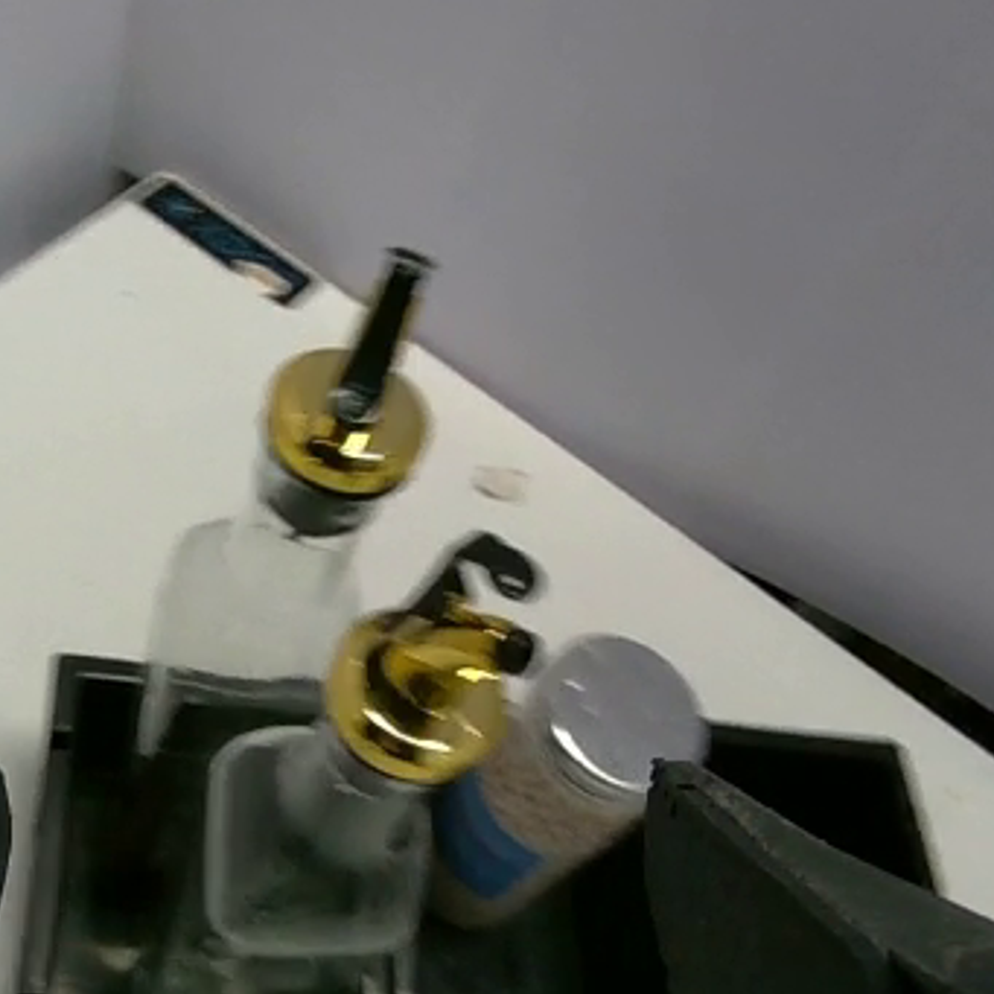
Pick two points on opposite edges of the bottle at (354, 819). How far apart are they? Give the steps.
Real size ≈ 5.7 cm
Opposite edges: (217, 759), (430, 853)
Size in pixels = sqrt((430 - 217)^2 + (853 - 759)^2) = 233 px
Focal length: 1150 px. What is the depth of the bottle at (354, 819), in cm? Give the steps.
Depth = focal length * real size / size in pixels = 1150 * 5.7 / 233 = 28.1 cm
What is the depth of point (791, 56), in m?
0.47
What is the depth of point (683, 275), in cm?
56.3
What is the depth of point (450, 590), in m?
0.20
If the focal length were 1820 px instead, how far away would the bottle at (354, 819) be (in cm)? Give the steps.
Depth = focal length * real size / size in pixels = 1820 * 5.7 / 233 = 44.5 cm
